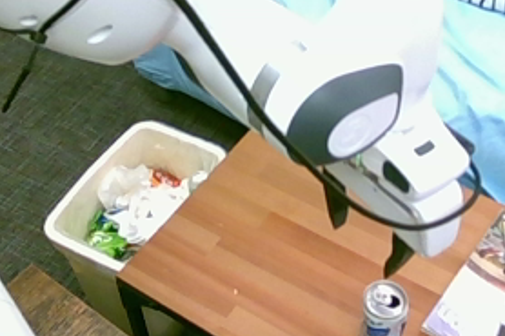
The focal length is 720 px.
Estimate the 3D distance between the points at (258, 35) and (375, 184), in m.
0.210
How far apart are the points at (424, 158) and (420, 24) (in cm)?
12.6
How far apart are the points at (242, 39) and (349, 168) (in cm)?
21.3
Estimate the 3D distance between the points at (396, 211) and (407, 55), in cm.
17.7
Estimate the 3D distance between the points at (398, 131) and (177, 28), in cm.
29.9
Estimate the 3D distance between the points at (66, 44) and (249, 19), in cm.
24.1
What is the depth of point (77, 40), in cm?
35.5
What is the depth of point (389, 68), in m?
0.546
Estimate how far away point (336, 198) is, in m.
0.793
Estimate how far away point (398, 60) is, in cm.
55.5
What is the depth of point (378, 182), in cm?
68.7
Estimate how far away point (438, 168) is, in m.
0.618
